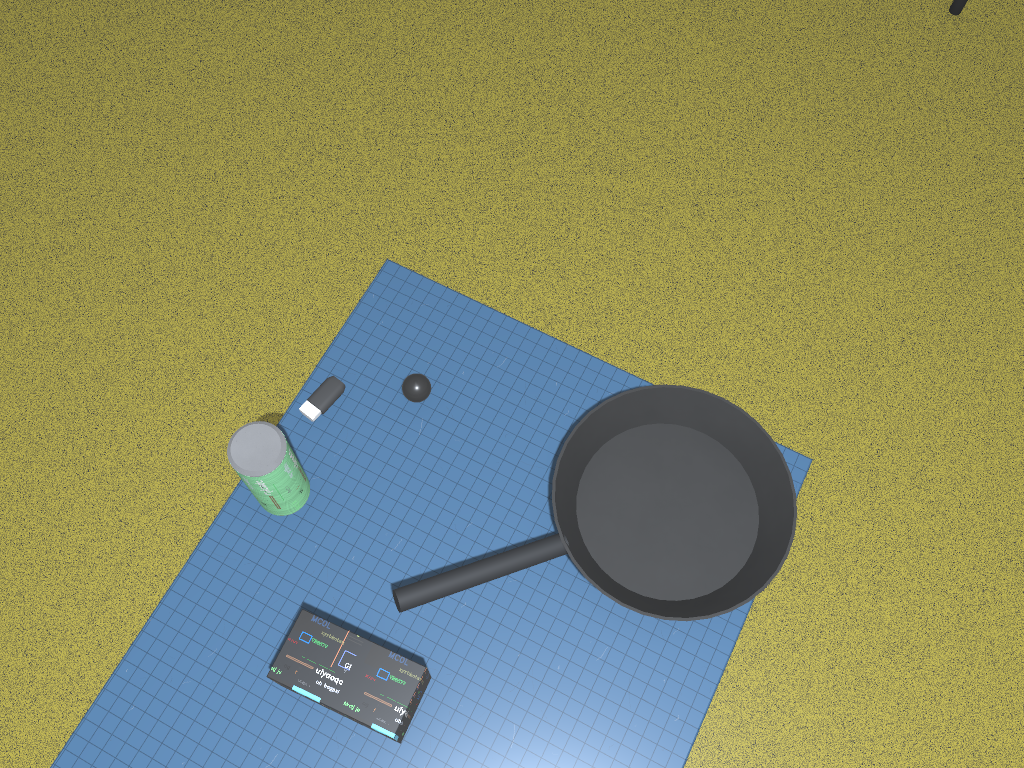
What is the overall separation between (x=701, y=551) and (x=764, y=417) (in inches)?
38.14

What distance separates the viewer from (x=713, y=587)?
0.972 m

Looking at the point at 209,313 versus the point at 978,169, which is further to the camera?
the point at 978,169

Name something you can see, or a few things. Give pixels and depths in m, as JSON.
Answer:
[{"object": "ball", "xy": [416, 387], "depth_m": 1.024}, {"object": "plug", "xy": [322, 398], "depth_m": 1.034}]

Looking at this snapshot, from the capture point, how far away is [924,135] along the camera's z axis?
2.177 m

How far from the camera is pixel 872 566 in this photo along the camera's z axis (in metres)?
1.790

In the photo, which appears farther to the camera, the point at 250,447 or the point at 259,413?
the point at 259,413

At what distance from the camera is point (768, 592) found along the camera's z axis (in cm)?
176.8

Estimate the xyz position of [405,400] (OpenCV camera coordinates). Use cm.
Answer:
(-11.3, 1.8, 105.0)

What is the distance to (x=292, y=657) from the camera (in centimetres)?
87.1

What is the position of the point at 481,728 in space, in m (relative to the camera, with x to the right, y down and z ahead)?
(-0.028, 0.321, 0.920)

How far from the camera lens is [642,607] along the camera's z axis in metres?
0.932

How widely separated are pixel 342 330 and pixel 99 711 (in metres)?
0.445

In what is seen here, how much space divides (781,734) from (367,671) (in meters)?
1.050

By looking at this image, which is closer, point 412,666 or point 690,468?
point 412,666

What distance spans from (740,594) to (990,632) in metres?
1.049

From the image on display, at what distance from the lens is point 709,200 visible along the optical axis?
6.885 ft

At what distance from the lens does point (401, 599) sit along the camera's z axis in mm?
891
